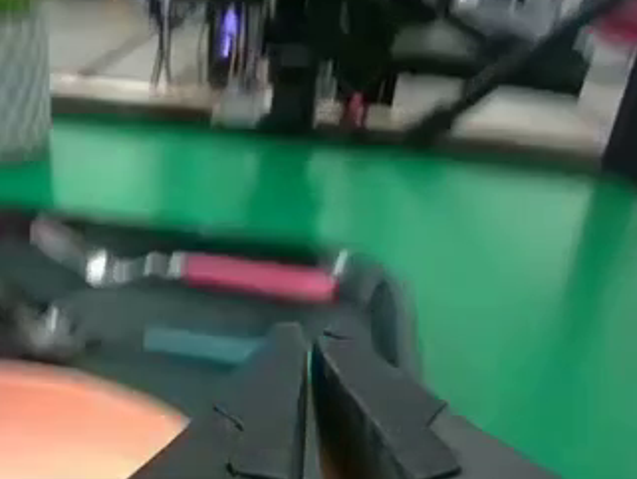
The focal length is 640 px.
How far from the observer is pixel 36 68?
62.2 centimetres

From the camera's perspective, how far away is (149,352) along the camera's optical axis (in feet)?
1.17

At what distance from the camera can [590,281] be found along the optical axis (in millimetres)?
522

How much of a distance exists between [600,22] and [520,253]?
30.3 centimetres

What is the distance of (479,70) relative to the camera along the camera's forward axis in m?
1.10

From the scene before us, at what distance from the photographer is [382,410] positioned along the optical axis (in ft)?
0.24

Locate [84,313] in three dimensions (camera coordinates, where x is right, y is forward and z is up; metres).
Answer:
(-0.145, 0.383, -0.045)

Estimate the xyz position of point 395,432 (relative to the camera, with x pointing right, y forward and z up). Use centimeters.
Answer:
(0.8, 6.8, -2.0)

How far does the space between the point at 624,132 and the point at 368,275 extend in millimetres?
450

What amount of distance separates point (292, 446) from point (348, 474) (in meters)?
0.02

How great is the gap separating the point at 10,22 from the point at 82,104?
0.22 m

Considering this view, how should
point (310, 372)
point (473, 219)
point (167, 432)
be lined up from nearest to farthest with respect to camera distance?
1. point (310, 372)
2. point (167, 432)
3. point (473, 219)

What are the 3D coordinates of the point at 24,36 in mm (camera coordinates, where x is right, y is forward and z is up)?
(-285, 593, 196)

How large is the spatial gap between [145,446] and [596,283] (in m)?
0.39

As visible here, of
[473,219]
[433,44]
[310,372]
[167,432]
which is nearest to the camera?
[310,372]

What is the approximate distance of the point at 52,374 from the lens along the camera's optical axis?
326 millimetres

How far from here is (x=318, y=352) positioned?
92mm

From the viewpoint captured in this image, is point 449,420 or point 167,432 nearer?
point 449,420

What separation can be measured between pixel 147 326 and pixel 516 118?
639 millimetres

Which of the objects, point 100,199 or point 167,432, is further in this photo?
point 100,199

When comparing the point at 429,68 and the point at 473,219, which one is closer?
the point at 473,219

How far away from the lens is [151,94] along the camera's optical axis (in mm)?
831

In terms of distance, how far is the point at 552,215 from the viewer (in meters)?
0.65
